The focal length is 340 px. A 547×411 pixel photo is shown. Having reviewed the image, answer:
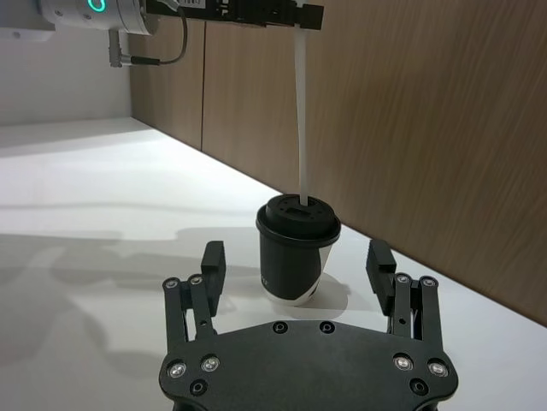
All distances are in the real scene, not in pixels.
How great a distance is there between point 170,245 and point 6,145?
1.840 feet

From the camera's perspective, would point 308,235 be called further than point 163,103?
No

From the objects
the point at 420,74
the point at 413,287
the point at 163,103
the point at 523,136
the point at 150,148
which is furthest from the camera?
the point at 163,103

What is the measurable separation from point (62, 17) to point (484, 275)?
0.528 meters

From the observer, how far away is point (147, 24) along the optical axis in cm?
28.1

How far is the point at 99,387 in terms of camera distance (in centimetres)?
27.1

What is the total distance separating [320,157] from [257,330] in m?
0.467

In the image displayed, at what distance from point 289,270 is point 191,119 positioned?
0.618 m

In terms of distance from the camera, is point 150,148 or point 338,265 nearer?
point 338,265

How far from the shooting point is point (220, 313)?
361 millimetres

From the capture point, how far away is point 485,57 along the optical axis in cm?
37.3

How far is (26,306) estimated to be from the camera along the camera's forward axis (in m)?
0.334

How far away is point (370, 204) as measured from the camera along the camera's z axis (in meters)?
0.515

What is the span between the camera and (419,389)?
10.1 centimetres

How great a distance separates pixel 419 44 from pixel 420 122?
0.314ft

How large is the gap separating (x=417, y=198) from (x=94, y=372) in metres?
0.421

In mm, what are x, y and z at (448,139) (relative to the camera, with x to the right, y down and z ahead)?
(217, -83, 419)

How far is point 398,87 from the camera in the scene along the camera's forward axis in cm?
44.7

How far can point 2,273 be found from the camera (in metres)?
0.371

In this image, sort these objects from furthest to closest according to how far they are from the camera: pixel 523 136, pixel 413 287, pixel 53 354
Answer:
pixel 523 136
pixel 53 354
pixel 413 287

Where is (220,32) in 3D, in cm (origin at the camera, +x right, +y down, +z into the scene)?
(-11.1, -34.6, 67.2)

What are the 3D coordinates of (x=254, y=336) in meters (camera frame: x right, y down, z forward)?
(-0.007, 0.045, 0.116)

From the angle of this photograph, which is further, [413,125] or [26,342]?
[413,125]
